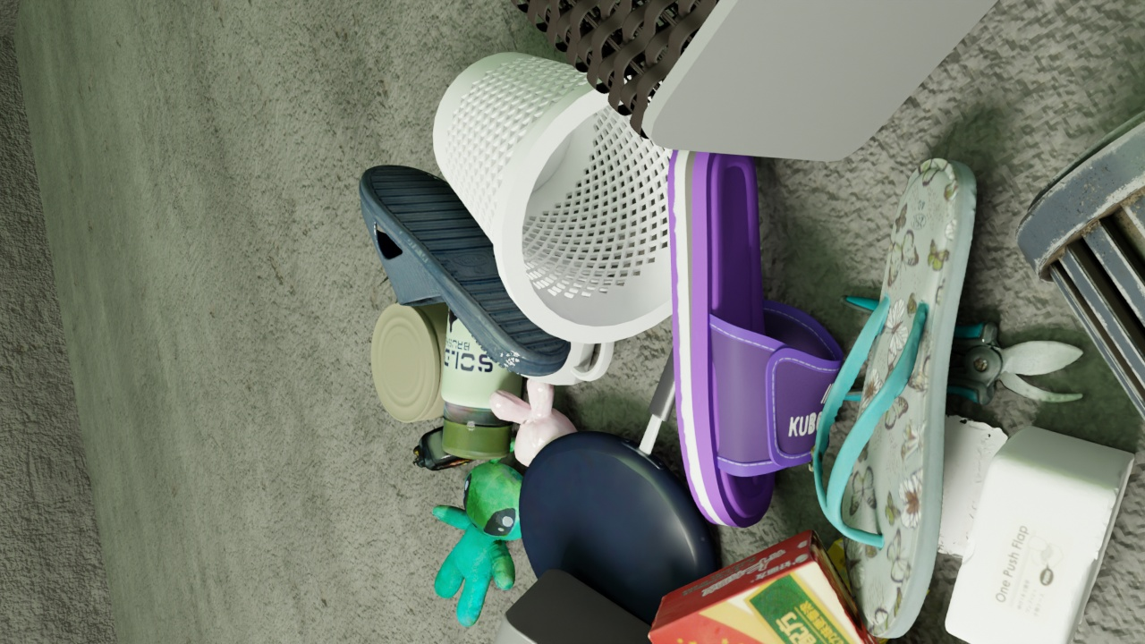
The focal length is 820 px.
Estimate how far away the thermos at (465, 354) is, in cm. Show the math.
Edges: (489, 244), (471, 460)
Real size across the view: about 20.6 cm
Size in the image = sqrt((489 - 471)^2 + (460 - 244)^2) = 217 px
Depth = focal length * real size / size in the image = 820 * 20.6 / 217 = 77.8 cm
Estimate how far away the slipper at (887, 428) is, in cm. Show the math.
Edges: (929, 159), (875, 637)
Real size across the view: about 27.6 cm
Size in the image = sqrt((929 - 875)^2 + (637 - 159)^2) = 481 px
Depth = focal length * real size / size in the image = 820 * 27.6 / 481 = 47.1 cm
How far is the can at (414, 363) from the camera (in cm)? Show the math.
Edges: (411, 306), (406, 423)
Real size across the view: about 12.3 cm
Size in the image = sqrt((411 - 406)^2 + (423 - 306)^2) = 117 px
Depth = focal length * real size / size in the image = 820 * 12.3 / 117 = 86.2 cm
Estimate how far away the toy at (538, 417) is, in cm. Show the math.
Edges: (493, 392), (531, 461)
Real size across the view: about 7.2 cm
Size in the image = sqrt((531 - 493)^2 + (461 - 392)^2) = 79 px
Depth = focal length * real size / size in the image = 820 * 7.2 / 79 = 74.7 cm
